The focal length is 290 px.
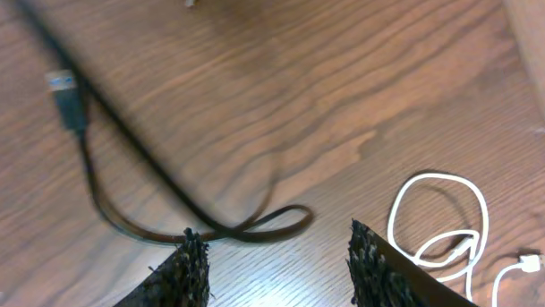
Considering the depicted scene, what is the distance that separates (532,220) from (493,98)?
12.4 cm

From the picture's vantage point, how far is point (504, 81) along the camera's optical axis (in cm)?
25.8

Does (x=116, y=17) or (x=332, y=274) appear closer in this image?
(x=116, y=17)

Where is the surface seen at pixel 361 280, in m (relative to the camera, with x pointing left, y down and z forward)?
(-0.021, 0.030, 0.068)

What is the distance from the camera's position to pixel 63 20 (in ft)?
0.647

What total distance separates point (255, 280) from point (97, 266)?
12.0 centimetres

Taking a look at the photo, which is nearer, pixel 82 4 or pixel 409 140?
pixel 82 4

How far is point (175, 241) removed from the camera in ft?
0.730

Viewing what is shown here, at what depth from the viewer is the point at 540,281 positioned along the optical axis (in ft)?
0.927

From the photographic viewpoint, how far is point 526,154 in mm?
268

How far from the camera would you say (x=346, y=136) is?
9.40 inches

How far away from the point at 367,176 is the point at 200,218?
0.462 ft

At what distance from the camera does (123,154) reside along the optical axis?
0.211 m

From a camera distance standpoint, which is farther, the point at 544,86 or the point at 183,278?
the point at 544,86

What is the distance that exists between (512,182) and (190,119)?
29.2 cm

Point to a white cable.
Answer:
(438, 175)

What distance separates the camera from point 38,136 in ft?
0.659

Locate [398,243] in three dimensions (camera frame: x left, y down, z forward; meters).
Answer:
(-0.111, 0.078, 0.255)
